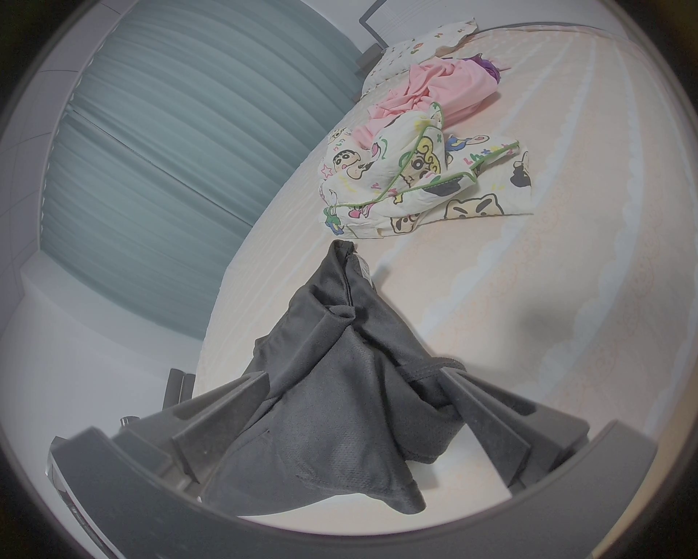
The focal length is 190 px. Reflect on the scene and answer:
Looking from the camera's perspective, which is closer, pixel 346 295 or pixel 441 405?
pixel 441 405

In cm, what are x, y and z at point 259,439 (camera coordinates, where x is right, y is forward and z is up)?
(-10.0, 16.0, -17.8)

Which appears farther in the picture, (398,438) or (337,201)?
(337,201)

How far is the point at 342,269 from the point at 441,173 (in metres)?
0.13

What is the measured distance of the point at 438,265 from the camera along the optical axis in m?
0.14

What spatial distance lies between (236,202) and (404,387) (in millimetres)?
1692

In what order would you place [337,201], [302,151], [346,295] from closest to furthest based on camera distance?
[346,295] < [337,201] < [302,151]

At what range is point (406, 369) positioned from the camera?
10.3 cm

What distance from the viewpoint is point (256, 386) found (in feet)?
0.26

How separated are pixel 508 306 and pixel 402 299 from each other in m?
0.08

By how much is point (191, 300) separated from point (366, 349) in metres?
2.23

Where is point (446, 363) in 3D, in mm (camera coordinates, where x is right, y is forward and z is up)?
(54, 92, -46)

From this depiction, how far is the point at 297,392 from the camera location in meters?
0.16

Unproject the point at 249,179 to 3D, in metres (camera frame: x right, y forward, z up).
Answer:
(-0.772, 1.266, 0.792)

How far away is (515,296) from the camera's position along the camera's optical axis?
0.09 m

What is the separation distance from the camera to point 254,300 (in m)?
0.42

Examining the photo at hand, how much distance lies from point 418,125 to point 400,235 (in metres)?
0.10

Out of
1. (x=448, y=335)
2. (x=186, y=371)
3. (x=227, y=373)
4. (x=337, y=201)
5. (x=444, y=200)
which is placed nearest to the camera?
(x=448, y=335)

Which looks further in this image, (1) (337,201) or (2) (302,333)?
(1) (337,201)

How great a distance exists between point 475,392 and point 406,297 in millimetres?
93

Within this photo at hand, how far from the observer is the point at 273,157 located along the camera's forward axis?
123.9cm

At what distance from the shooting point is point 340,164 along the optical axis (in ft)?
0.81

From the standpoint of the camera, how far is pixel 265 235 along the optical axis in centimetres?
67.8
